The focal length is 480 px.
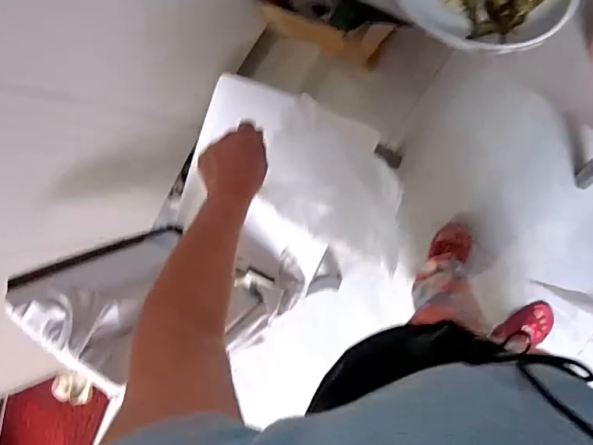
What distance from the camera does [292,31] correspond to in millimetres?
1271

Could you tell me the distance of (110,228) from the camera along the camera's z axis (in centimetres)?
121.5

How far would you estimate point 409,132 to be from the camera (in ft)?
4.328

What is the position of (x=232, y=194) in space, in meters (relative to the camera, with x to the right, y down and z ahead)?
(-0.070, -0.032, 0.536)

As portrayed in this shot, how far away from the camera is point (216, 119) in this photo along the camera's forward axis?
1018mm

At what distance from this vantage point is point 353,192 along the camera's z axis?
2.308ft

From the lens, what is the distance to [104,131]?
112.4cm

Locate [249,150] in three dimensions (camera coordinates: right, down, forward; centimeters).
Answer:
(-5.8, -9.0, 59.4)

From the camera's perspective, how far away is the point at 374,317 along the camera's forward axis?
130.4cm

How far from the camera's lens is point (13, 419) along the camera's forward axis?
221.3 centimetres

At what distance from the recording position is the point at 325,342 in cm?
129.2

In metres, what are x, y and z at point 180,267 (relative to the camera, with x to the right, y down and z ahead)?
(-0.113, 0.041, 0.459)
